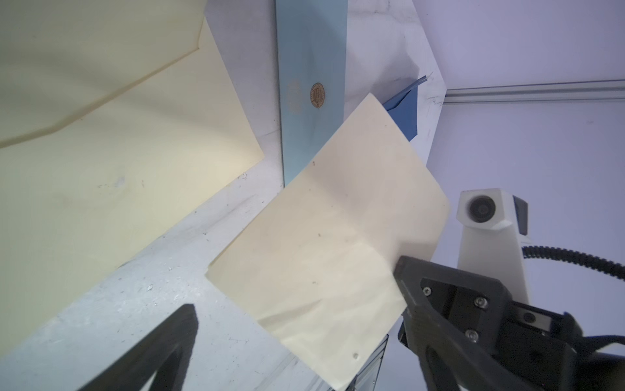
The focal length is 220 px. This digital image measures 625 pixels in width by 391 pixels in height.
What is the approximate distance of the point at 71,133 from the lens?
122 mm

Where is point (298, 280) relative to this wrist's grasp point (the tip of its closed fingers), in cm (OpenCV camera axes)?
(-0.4, -0.8, 1.9)

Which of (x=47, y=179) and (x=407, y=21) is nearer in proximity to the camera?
(x=47, y=179)

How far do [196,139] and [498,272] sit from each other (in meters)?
0.252

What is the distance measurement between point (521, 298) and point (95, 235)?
293 mm

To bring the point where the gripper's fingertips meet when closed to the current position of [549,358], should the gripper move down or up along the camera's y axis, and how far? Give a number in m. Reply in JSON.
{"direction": "down", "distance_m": 0.041}

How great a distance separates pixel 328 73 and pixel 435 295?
237 millimetres

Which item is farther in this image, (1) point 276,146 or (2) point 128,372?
(1) point 276,146

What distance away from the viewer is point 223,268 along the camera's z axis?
3.90 inches

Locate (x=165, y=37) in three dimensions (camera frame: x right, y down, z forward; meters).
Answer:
(-0.093, -0.095, 0.143)

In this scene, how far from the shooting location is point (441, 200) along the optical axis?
16.6cm

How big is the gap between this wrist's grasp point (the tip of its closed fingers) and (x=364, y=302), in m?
0.049

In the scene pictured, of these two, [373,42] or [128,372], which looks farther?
[373,42]

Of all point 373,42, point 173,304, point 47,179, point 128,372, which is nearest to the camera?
point 128,372

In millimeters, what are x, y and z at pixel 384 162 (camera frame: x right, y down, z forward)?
(50, -19, 143)

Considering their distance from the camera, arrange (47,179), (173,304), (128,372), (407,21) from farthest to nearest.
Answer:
(407,21) → (173,304) → (47,179) → (128,372)

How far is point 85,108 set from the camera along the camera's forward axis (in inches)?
4.91

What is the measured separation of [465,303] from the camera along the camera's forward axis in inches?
5.89

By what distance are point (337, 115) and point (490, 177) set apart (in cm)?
53.5

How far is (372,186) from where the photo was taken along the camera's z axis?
136 mm

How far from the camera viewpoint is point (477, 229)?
186mm

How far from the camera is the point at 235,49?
0.178 meters

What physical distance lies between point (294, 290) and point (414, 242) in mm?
88

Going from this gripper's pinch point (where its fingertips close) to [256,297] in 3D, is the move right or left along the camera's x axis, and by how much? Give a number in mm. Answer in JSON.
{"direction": "left", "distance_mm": 24}

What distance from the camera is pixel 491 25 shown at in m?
0.399

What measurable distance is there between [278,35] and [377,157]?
0.146 metres

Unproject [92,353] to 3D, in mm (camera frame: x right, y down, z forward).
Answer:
(-150, 105, 153)
